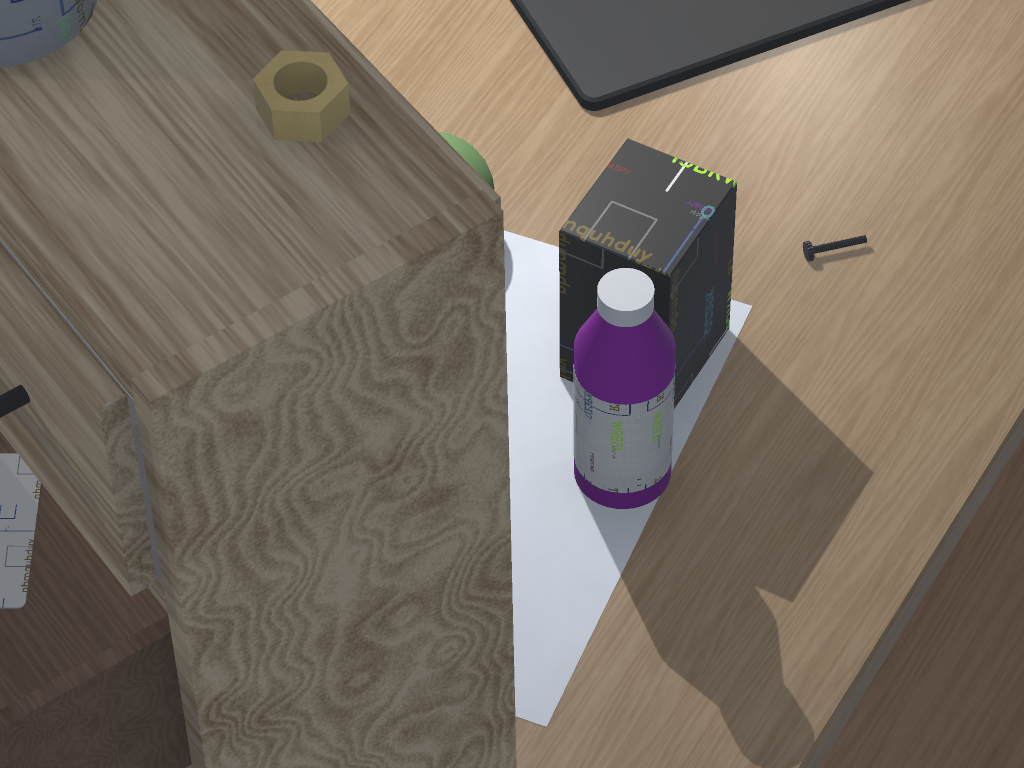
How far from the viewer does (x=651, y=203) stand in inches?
74.06

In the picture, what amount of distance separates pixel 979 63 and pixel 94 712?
920 mm

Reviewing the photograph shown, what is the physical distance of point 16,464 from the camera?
1568mm

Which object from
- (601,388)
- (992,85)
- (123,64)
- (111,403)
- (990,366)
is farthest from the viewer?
(992,85)

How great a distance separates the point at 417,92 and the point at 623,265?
0.984 feet

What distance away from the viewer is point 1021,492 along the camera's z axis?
3.036 m

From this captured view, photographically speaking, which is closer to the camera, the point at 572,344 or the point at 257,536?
the point at 257,536

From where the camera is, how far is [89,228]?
129.8cm

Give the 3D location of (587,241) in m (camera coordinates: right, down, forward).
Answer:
(0.041, -0.077, 1.865)

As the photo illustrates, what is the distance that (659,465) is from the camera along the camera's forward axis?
6.204 feet

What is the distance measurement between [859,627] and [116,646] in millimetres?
583

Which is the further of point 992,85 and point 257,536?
point 992,85

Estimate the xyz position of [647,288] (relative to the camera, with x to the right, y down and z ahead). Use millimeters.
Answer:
(71, -50, 1805)

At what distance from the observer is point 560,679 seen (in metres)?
1.837

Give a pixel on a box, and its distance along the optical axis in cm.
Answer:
(658, 240), 186.4 cm

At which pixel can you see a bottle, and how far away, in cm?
[624, 395], 183.0 cm

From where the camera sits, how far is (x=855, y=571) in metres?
1.880

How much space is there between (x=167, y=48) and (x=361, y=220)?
0.122m

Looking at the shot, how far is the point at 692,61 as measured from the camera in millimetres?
2110
